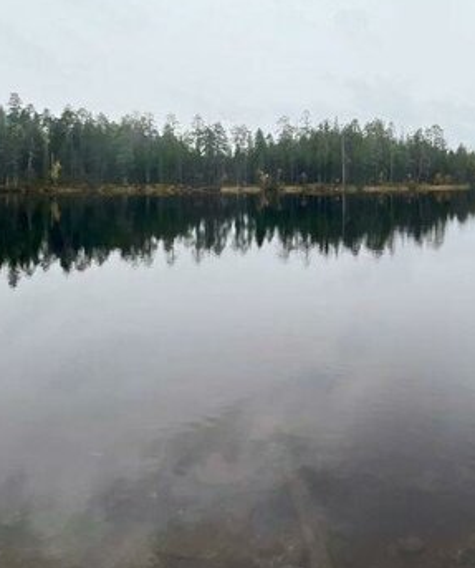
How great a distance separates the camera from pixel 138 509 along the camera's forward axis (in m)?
13.0

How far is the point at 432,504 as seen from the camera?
12.1m

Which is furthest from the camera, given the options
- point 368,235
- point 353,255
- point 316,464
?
point 368,235

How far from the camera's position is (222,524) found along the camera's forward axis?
1213cm

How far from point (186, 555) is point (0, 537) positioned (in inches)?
152

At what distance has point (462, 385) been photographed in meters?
18.8

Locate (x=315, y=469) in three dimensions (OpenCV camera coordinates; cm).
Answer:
(207, 460, 1412)

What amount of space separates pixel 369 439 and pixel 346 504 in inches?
133

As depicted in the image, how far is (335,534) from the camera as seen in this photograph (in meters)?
11.4

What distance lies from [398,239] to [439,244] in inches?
206

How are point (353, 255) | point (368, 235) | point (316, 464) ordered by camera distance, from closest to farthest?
point (316, 464), point (353, 255), point (368, 235)

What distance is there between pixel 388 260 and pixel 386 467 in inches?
1314

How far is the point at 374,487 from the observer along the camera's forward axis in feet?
42.6

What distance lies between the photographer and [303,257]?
48.7 metres

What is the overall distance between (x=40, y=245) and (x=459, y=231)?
48580 millimetres

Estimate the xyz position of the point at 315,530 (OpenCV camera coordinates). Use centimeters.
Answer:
(169, 498, 1157)

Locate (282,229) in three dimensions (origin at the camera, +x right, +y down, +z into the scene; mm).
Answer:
(6420, -7303, 73045)

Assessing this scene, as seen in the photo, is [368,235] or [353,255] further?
[368,235]

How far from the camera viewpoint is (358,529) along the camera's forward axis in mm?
11477

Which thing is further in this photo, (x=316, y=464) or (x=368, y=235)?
(x=368, y=235)

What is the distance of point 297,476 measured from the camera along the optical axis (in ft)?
45.5

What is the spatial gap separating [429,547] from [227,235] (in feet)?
186
